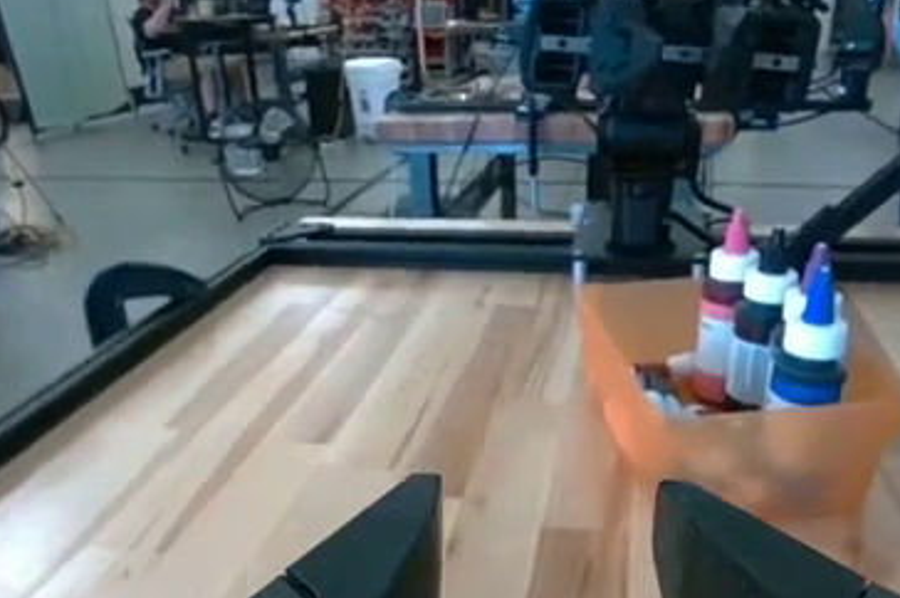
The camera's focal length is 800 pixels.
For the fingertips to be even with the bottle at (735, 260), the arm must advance 37.6 cm.
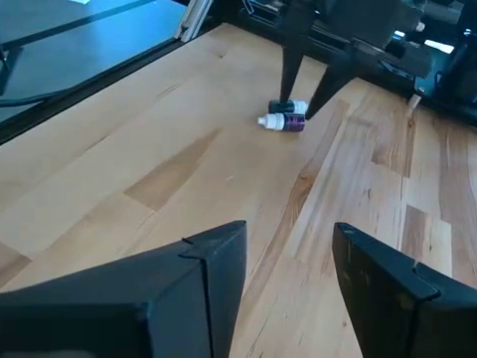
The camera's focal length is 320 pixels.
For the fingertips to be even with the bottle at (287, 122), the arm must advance 23.2 cm.
